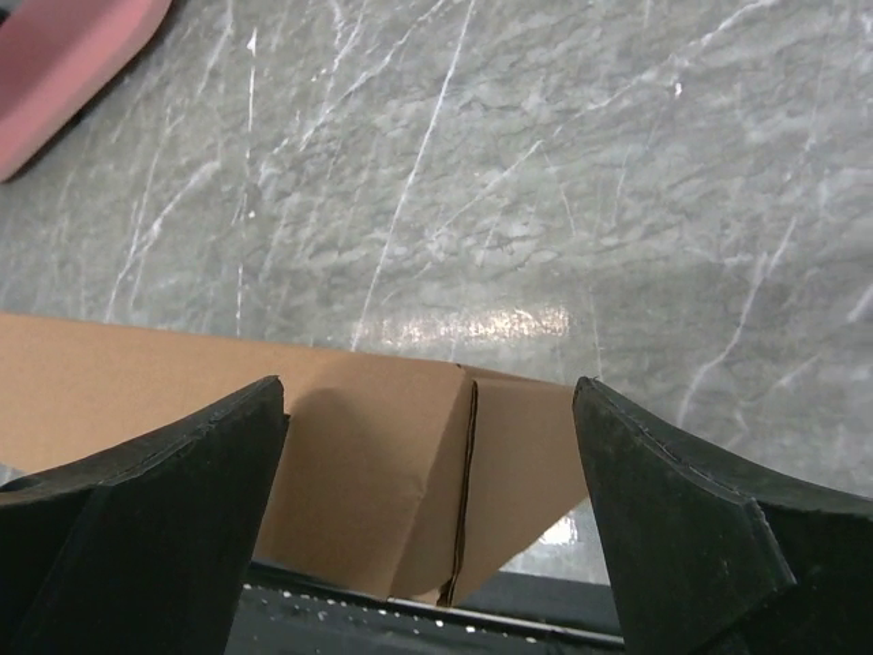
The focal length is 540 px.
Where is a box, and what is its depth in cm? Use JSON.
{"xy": [426, 471], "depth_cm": 13.7}
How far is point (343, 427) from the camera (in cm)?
15.2
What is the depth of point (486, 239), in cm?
35.0
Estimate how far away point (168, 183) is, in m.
0.500
